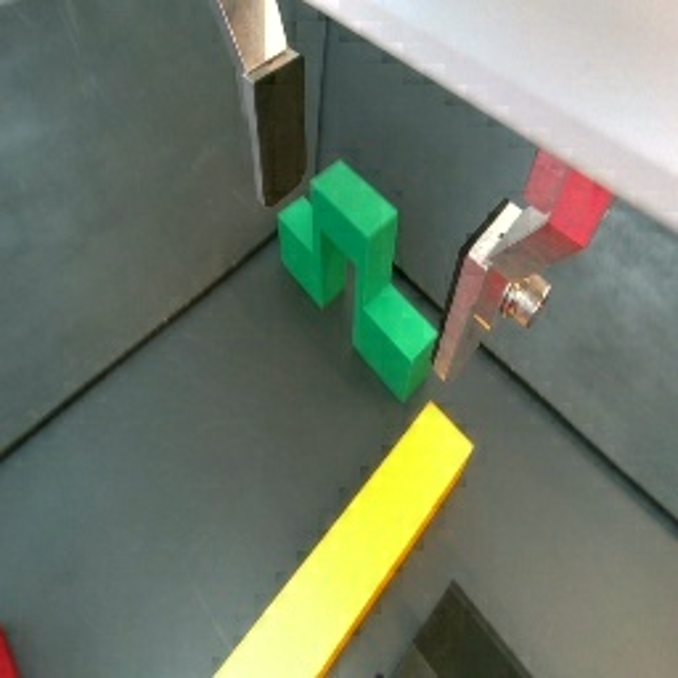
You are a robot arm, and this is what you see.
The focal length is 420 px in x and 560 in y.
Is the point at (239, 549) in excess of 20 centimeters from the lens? Yes
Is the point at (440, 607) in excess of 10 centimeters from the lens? Yes
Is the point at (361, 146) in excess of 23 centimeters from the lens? Yes
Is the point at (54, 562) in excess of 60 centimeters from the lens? No
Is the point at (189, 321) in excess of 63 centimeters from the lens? No
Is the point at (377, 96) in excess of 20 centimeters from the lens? Yes
